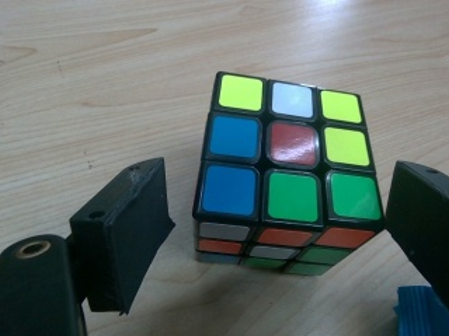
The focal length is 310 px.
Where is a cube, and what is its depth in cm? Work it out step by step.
Location: (289, 179)
Opposite edges: (201, 164), (377, 190)
Size in pixels = √((377 - 201)² + (190 - 164)²) = 178 px
Real size ≈ 4.8 cm
Depth = focal length · real size / size in pixels = 310 · 4.8 / 178 = 8.4 cm
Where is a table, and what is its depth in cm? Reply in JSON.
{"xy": [58, 84], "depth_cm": 16.8}
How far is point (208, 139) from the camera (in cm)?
8.3
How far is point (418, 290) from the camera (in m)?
0.11
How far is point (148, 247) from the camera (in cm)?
8.1
